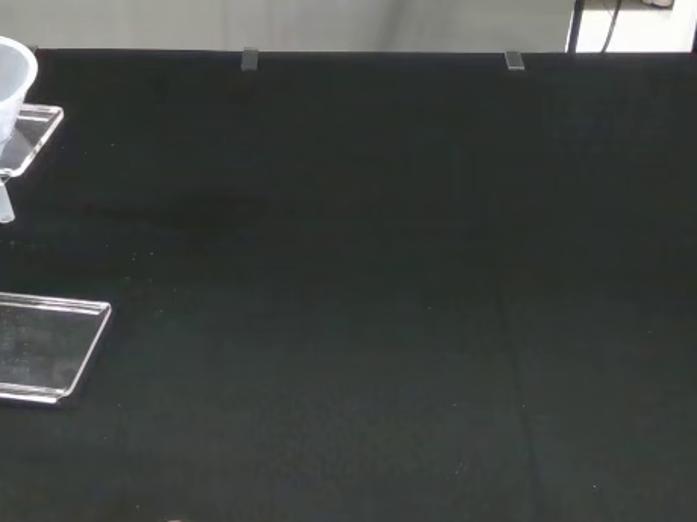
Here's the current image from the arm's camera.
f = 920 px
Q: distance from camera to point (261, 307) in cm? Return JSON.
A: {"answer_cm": 72.9}
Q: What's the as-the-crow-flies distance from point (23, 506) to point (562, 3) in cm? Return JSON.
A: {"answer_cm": 108.4}
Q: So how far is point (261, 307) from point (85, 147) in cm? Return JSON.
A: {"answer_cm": 29.3}
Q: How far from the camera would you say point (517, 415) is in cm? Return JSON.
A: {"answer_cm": 64.8}
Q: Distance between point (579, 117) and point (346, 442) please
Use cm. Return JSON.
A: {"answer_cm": 48.9}
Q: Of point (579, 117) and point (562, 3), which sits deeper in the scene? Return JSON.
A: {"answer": "point (562, 3)"}
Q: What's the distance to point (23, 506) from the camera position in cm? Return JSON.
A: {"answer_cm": 58.6}
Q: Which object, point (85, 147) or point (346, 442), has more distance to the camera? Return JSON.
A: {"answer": "point (85, 147)"}
